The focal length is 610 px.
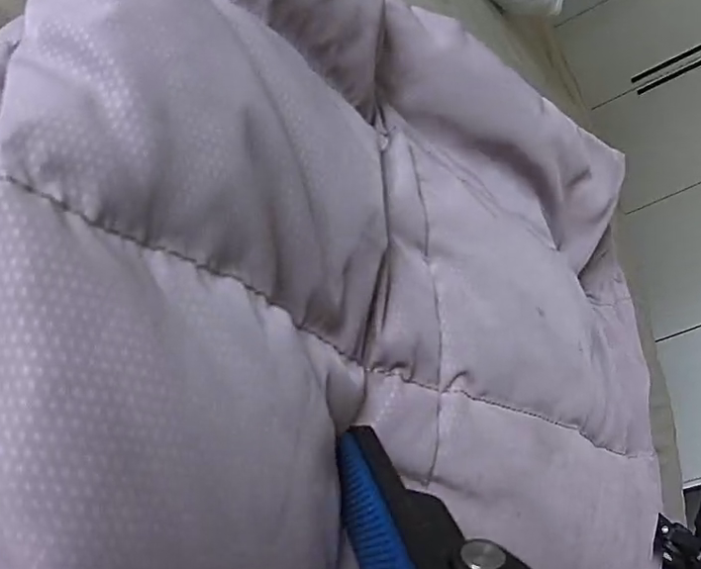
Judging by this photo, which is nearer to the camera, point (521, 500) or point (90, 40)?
point (90, 40)

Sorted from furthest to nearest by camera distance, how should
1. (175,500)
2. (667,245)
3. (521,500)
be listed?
1. (667,245)
2. (521,500)
3. (175,500)

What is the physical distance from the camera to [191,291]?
0.082 meters

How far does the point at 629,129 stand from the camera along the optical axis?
7.414 ft

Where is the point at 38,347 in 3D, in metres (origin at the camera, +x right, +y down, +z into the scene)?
(-0.034, 0.007, 0.061)

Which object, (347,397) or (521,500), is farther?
(521,500)

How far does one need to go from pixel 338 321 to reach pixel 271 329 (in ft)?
0.079

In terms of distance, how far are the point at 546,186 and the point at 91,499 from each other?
216mm

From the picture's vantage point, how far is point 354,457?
0.103 meters

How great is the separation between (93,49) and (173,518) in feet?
0.226

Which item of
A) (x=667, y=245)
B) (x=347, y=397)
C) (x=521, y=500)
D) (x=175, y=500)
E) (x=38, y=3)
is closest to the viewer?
(x=175, y=500)

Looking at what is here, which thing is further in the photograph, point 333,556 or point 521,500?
point 521,500

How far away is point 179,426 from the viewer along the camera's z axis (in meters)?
0.070

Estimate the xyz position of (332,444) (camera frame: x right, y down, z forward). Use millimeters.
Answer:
(-3, 28, 103)

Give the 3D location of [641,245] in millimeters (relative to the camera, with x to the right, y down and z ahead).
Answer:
(1125, -138, 2132)

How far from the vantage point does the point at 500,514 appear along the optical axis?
0.452 ft

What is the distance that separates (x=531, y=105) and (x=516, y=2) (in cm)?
94.9

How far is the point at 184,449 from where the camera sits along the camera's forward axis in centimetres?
7.0

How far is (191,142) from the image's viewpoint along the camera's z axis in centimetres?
8.7

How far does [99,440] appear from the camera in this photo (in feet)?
0.203

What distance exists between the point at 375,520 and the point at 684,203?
92.90 inches

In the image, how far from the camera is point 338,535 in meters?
0.097
